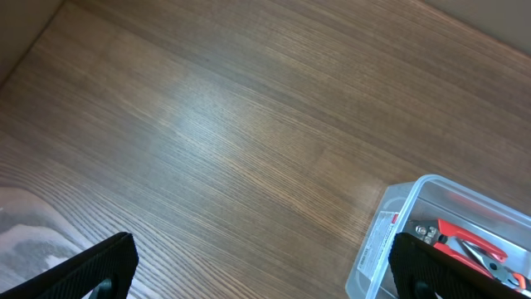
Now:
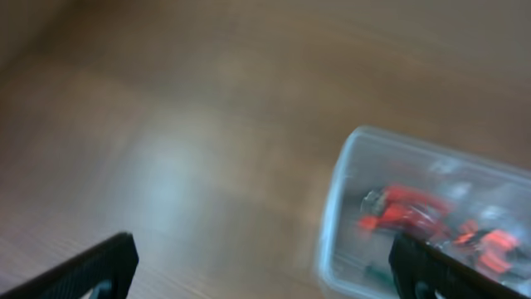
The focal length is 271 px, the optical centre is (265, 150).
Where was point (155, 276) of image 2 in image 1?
[192, 268]
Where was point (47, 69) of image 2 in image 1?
[90, 30]
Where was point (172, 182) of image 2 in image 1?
[213, 179]
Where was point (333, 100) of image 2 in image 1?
[400, 107]
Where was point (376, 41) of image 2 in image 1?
[470, 34]
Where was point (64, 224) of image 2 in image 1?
[110, 206]
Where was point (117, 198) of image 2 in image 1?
[159, 188]
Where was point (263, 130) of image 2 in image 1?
[314, 134]
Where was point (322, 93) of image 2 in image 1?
[388, 97]
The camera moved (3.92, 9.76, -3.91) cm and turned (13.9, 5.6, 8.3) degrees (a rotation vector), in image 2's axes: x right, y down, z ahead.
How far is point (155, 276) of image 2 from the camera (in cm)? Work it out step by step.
In image 1: (192, 268)
Lens distortion: small
Without the rotation = (192, 268) rotated by (-13.9, -5.6, -8.3) degrees = (175, 377)
Parallax in y = 377 - 276 = 101 px
Pixels from centre = 377 - 150 = 227 px
Depth = (focal length × move down - pixels from centre × move ahead) / parallax = (271 × 9.76 - 227 × (-3.91)) / 101 = (2644.96 - (-887.57)) / 101 = 3532.53 / 101 = 35.0 cm
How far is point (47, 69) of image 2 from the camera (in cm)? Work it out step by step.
In image 1: (90, 30)
Lens distortion: small
Without the rotation = (90, 30) rotated by (-13.9, -5.6, -8.3) degrees = (52, 124)
Parallax in y = 124 - 69 = 55 px
Pixels from centre = 124 - 150 = -26 px
Depth = (focal length × move down - pixels from centre × move ahead) / parallax = (271 × 9.76 - (-26) × (-3.91)) / 55 = (2644.96 - 101.66) / 55 = 2543.3 / 55 = 46.2 cm
